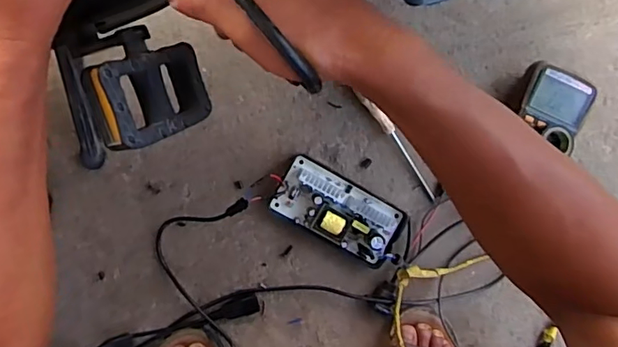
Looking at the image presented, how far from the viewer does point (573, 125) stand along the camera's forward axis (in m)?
0.642

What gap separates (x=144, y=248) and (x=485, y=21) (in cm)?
54.5

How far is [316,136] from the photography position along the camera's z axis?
0.674 metres

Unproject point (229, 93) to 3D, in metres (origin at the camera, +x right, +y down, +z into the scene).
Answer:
(-0.104, -0.104, 0.663)

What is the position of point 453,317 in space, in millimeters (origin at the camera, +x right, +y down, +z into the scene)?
(197, 196, 692)

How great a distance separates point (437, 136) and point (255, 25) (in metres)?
0.128

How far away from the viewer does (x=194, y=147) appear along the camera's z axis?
2.157 feet

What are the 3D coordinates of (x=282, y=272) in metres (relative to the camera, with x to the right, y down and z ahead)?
(-0.036, 0.131, 0.673)

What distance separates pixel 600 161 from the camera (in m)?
0.704

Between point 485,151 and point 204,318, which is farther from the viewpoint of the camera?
point 204,318

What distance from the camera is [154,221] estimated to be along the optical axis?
662 millimetres

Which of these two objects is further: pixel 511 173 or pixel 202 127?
pixel 202 127

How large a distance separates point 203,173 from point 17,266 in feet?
1.154

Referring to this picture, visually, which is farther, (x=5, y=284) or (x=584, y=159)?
(x=584, y=159)

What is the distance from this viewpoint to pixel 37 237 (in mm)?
329

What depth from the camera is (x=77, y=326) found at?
65.2 centimetres

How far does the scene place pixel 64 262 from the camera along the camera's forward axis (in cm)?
65.1

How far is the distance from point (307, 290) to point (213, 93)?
0.288 meters

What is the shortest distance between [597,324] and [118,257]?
546 mm

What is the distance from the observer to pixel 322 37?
28.8 centimetres

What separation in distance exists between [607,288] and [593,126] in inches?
18.00
